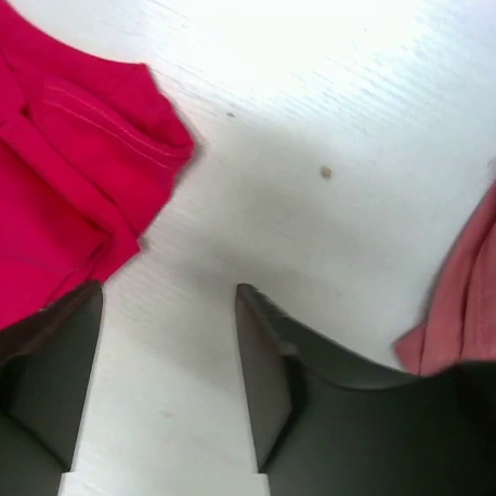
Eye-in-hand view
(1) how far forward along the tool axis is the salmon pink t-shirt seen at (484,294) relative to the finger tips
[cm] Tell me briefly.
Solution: Close to 2.3 cm.
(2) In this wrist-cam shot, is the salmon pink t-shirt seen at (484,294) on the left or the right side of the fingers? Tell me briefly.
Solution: Right!
